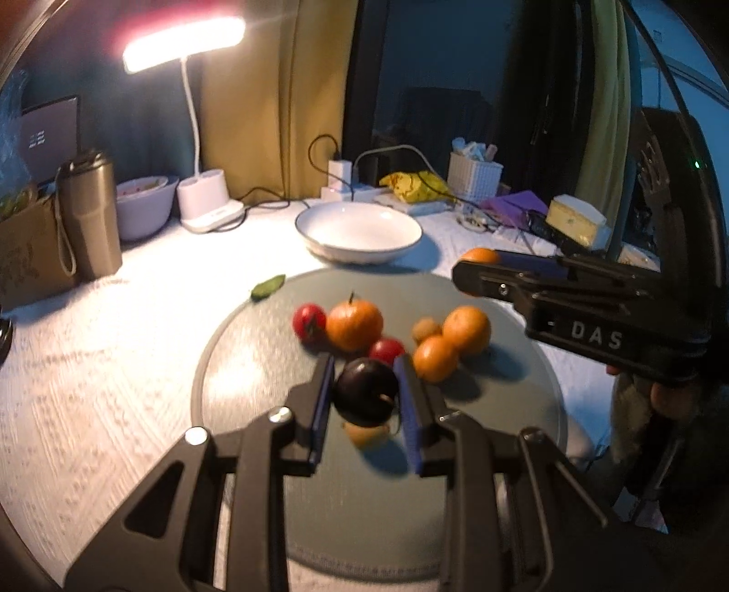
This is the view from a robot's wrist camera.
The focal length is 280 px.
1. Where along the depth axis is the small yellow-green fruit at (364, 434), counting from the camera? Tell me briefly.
I'd estimate 14.6 cm.
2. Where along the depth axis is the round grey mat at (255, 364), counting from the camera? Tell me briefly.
I'd estimate 20.2 cm.
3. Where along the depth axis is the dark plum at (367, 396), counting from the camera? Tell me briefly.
I'd estimate 10.2 cm.
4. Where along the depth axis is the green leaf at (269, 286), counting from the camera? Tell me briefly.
I'd estimate 28.3 cm.
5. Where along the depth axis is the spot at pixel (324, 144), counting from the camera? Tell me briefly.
I'd estimate 47.4 cm.
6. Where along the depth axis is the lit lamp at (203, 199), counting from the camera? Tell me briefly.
I'd estimate 39.0 cm.
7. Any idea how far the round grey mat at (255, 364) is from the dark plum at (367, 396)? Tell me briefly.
My estimate is 13.3 cm.
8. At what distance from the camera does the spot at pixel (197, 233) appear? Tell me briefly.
Estimated at 37.7 cm.
